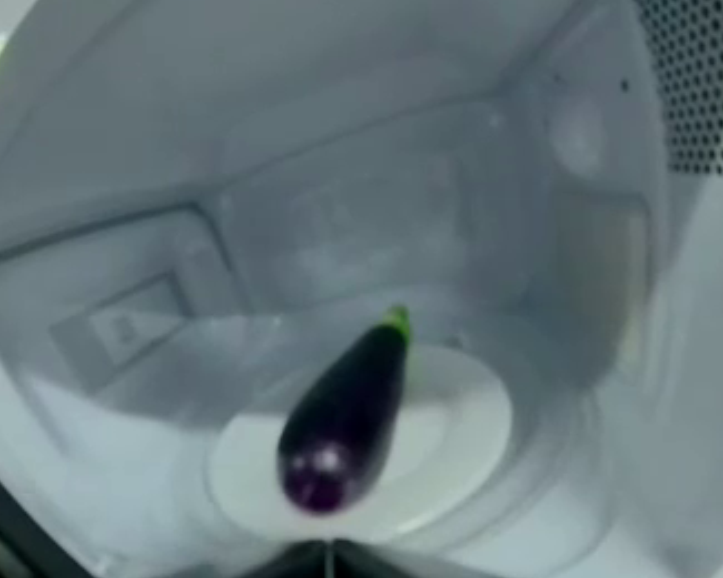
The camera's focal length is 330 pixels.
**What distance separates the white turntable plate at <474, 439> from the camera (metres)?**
The depth is 0.139 m.

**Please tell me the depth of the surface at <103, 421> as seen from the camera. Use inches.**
Maybe 6.6 in.

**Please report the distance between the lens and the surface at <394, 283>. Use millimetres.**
It's roughly 290 mm from the lens.

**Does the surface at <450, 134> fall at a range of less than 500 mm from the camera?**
Yes.

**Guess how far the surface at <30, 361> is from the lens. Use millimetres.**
Looks like 133 mm.

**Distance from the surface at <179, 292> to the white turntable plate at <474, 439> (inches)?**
That's roughly 10.1 in.

